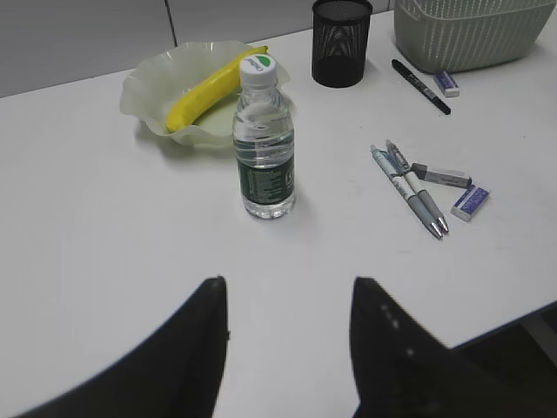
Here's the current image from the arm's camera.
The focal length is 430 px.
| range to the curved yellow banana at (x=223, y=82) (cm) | 56 |
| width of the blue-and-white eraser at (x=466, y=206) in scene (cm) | 2 |
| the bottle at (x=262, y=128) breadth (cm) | 5 |
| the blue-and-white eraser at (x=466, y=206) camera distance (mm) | 449 |
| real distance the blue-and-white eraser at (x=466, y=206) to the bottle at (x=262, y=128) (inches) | 9 |
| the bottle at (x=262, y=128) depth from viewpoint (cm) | 37 |
